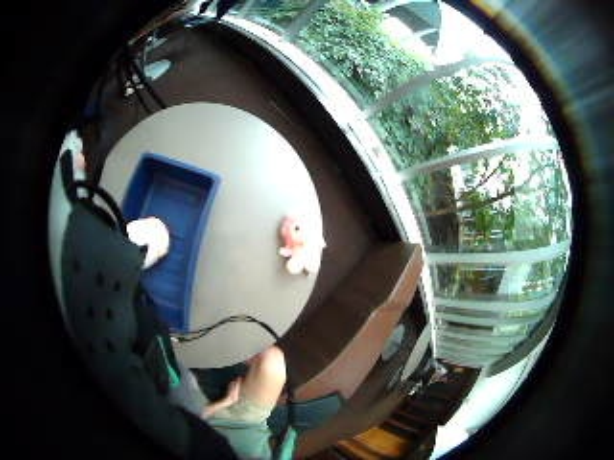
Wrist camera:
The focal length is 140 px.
Range to the spot at <273, 169>? [centimeters] Reply in plain English.
The depth of the spot at <273, 169> is 47.7 centimetres.

Any idea how far the spot at <208, 188> is from the spot at <317, 340>? [centimeters] Reply in plain English.
The distance of the spot at <208, 188> from the spot at <317, 340> is about 96.8 centimetres.

Between the spot at <208, 188> and the spot at <430, 213>, which is further from where the shot was taken? Reply in plain English.
Given the spot at <430, 213> and the spot at <208, 188>, the farther one from the lens is the spot at <430, 213>.

Compute the depth of the spot at <252, 161> in camera coordinates. [centimeters] Reply in plain English.
The spot at <252, 161> appears at a camera distance of 44.2 centimetres.

Distance of the spot at <317, 340> from the lens? [centimeters] Reply in plain English.
The spot at <317, 340> lies at roughly 73.3 centimetres from the camera.

Which is further into the scene, the spot at <352, 144> or the spot at <200, 322>? Reply in plain English.
Between the spot at <352, 144> and the spot at <200, 322>, the more distant from the lens is the spot at <352, 144>.

